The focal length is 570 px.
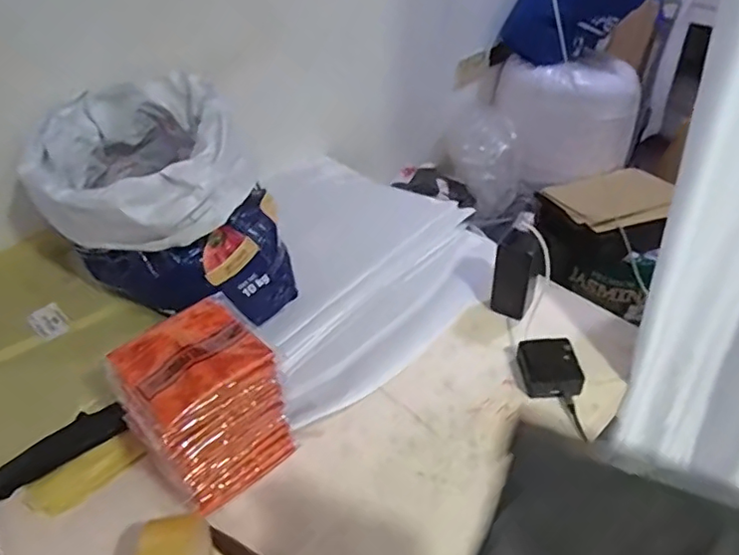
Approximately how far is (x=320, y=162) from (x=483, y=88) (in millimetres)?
625

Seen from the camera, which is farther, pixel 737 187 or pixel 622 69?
pixel 622 69

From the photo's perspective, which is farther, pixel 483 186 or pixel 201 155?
pixel 483 186

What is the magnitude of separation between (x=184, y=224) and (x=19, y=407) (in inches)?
13.03

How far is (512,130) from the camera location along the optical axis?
61.36 inches

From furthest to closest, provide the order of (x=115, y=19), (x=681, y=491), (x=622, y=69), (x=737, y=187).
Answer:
(x=622, y=69)
(x=115, y=19)
(x=737, y=187)
(x=681, y=491)

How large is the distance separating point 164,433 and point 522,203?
1250 millimetres

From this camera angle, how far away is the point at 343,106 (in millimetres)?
1533

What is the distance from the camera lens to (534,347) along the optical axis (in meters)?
0.756

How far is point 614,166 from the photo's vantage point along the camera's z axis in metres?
1.596

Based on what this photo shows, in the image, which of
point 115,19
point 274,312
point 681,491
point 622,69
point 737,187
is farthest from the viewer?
point 622,69

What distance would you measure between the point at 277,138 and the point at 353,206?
40.1 cm

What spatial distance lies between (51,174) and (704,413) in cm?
95.8

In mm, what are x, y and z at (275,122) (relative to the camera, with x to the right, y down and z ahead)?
(-230, -377, 1398)

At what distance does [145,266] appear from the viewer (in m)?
0.770

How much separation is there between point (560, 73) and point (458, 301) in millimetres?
848

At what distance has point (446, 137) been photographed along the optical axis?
1717 mm

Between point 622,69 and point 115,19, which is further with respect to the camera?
point 622,69

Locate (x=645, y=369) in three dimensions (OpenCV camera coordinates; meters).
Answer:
(0.373, 0.125, 0.753)

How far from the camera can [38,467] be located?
0.658 m

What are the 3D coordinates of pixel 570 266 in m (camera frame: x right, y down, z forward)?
(0.538, -0.030, 1.499)

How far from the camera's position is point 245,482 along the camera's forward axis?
0.659 metres

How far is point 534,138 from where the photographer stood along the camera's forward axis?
1.532 metres
